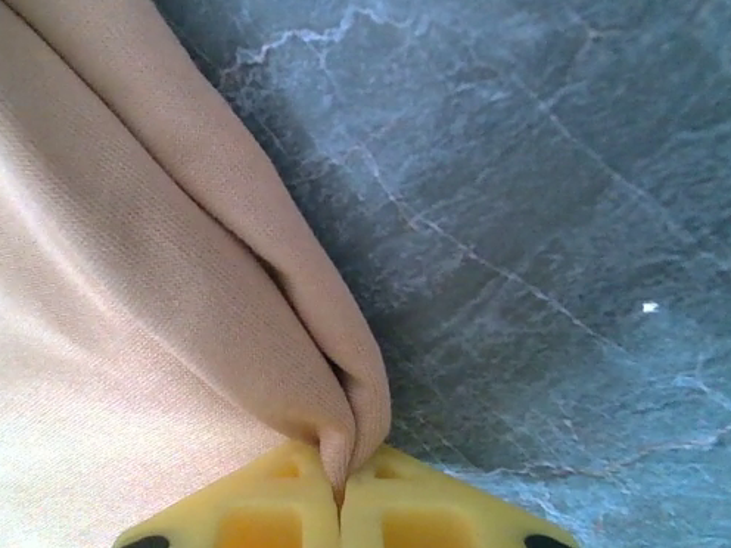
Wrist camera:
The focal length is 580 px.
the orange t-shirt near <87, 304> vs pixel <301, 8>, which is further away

The orange t-shirt near <87, 304>.

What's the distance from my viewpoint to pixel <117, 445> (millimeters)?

Approximately 105 mm.

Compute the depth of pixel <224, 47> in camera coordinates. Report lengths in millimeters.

Approximately 68 mm.

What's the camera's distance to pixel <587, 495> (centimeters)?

Approximately 8.7 cm.

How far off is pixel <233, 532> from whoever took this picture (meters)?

Approximately 0.070 m.

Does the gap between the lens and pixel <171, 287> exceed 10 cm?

No.

